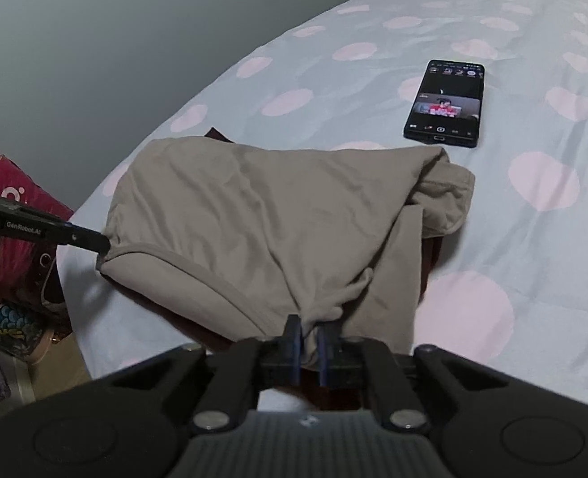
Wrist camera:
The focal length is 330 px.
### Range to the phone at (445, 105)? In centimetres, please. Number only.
30.9

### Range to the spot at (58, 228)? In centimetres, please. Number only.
23.8

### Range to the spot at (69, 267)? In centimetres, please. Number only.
40.8

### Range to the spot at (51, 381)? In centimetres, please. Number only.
91.5

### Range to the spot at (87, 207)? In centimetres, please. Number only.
47.8

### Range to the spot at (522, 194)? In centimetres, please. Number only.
23.2

